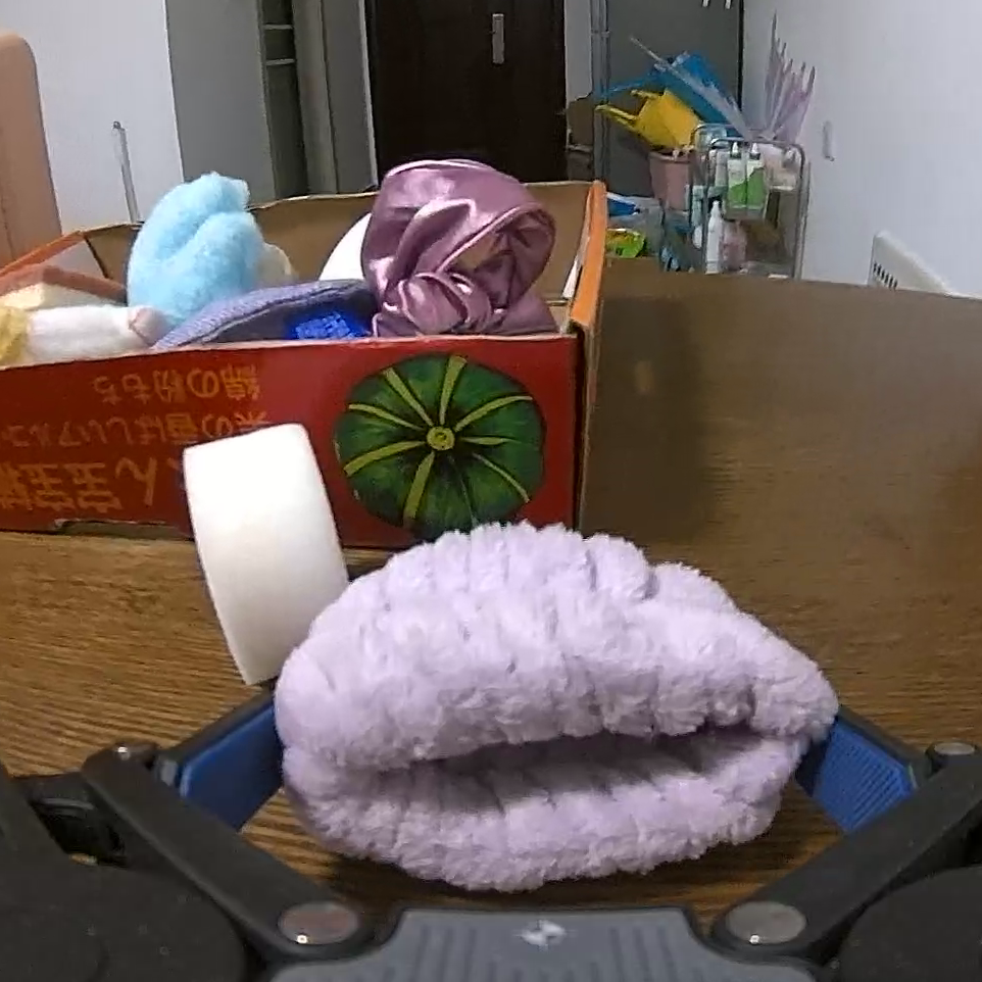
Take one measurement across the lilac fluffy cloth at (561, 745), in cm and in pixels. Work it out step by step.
Physical size: about 6.2 cm
Edge pixels: (528, 525), (581, 878)
Size in the image = sqrt((581 - 528)^2 + (878 - 525)^2) = 357 px
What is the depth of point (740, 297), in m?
0.420
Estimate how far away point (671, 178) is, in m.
2.281
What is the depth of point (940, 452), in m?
0.275
